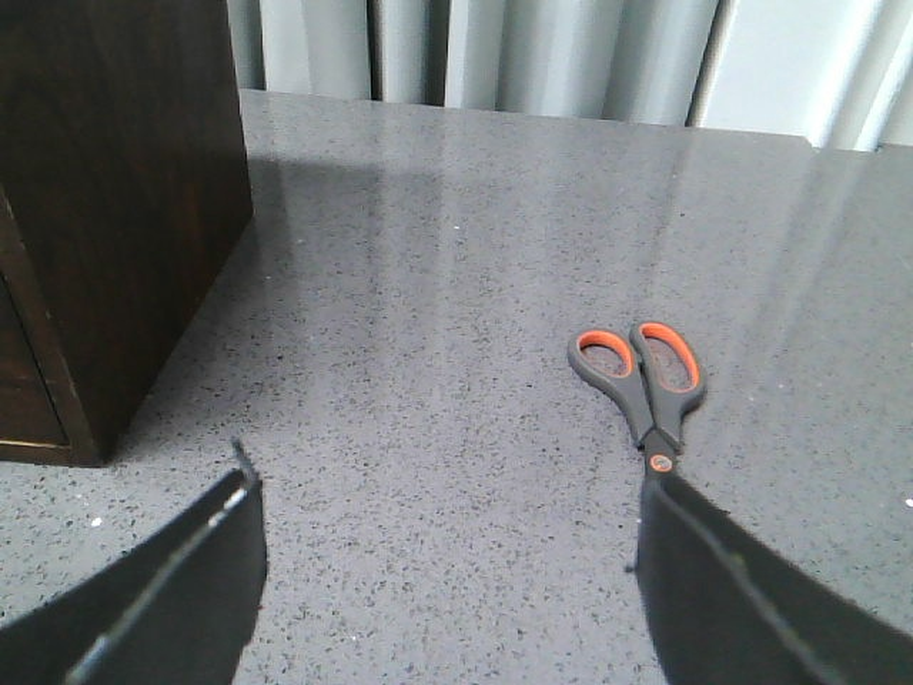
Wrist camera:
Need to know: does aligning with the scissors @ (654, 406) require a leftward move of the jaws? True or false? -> False
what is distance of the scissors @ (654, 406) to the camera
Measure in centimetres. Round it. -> 39 centimeters
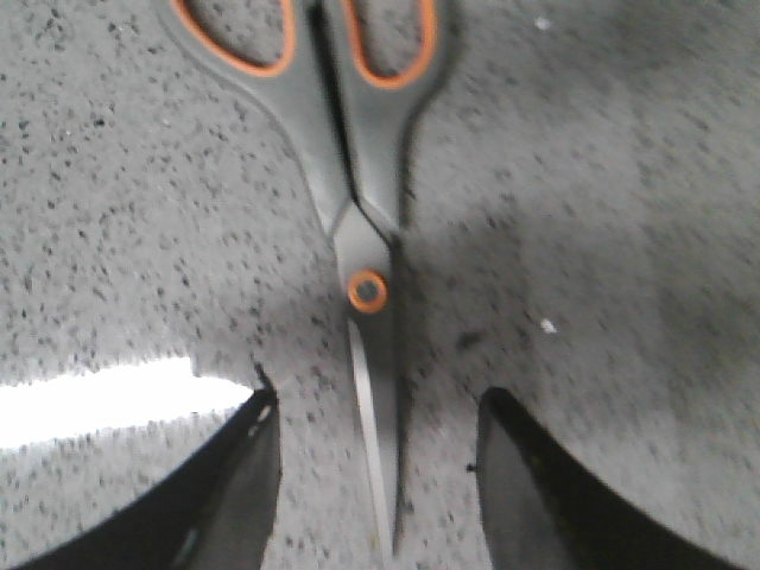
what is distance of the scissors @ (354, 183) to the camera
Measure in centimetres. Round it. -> 17 centimeters
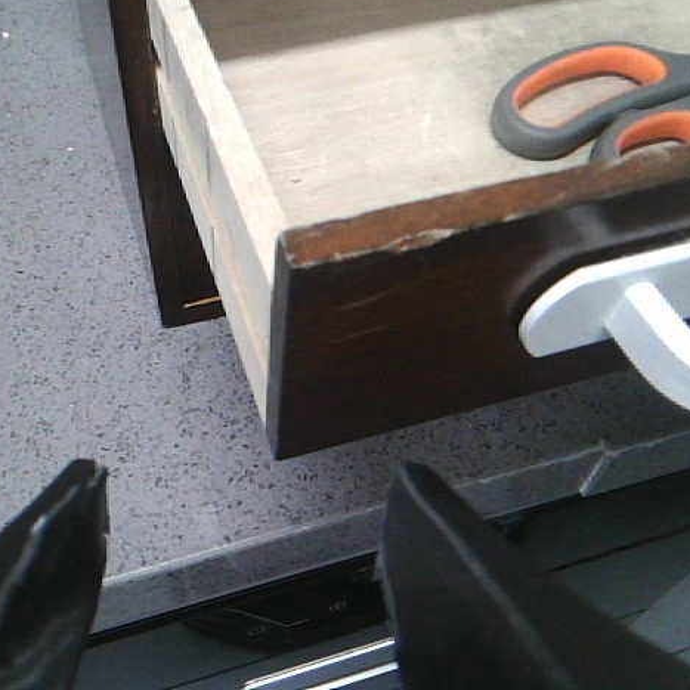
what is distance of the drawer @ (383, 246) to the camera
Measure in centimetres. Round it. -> 13 centimeters
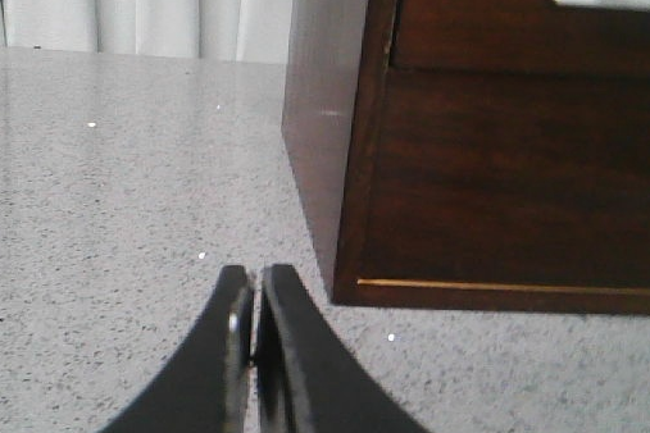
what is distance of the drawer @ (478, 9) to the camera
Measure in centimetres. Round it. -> 26 centimeters
